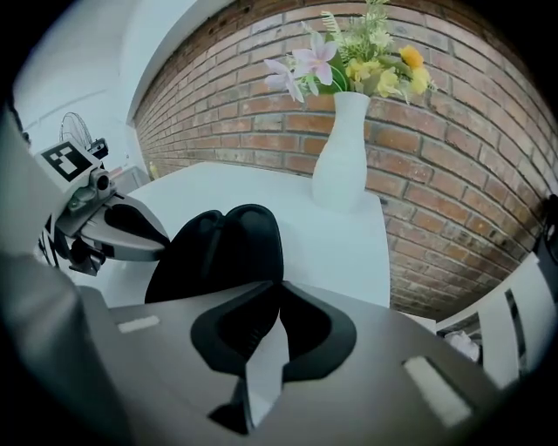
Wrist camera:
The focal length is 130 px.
Q: I'm trying to figure out if the surface at (207, 160) or the vase is closer to the camera. Which? Use a full sentence. Answer 'N/A' if you can't see it.
A: Between the surface at (207, 160) and the vase, the one that comes first in depth is the vase.
